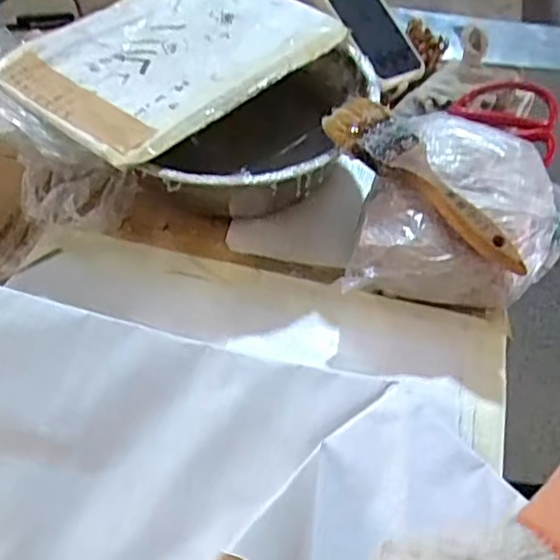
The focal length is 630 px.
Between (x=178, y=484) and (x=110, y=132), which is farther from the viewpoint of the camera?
(x=110, y=132)

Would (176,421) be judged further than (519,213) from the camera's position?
No

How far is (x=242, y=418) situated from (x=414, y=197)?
0.20 meters

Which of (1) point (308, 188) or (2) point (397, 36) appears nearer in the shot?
(1) point (308, 188)

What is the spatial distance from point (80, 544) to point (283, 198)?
27.9 centimetres

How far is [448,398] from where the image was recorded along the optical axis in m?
0.41

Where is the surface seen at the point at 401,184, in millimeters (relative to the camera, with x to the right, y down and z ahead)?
(87, -68, 448)

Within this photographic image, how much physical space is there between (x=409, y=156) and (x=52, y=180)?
29.1cm

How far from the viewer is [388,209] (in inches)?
17.87

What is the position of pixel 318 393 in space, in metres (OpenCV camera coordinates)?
(0.025, 0.074, 0.402)

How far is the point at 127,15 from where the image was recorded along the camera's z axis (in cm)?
55.2

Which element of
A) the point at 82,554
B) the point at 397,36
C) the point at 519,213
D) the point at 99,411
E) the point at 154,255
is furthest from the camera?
the point at 397,36

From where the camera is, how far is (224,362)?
1.317 ft

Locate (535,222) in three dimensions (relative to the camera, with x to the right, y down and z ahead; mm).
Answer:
(185, -42, 446)

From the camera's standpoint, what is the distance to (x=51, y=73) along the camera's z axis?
1.663 feet

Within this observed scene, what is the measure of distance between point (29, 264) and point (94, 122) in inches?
4.82

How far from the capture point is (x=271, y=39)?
1.764 feet

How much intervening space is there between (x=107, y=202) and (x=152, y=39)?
0.464 feet

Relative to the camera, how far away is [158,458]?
370 mm

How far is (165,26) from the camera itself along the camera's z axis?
54.6cm

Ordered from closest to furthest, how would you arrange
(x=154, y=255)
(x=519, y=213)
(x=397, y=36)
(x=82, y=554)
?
(x=82, y=554) < (x=519, y=213) < (x=154, y=255) < (x=397, y=36)

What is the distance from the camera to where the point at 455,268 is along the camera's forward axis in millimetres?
429

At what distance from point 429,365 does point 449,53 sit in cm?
39.1
